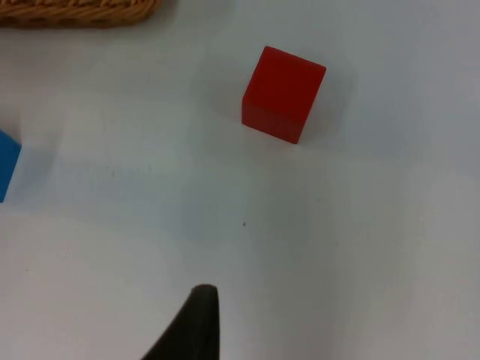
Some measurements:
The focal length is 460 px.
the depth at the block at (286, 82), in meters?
0.330 meters
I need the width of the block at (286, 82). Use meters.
0.047 meters
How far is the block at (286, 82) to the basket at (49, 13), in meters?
0.177 meters
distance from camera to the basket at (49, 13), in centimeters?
33.2 centimeters
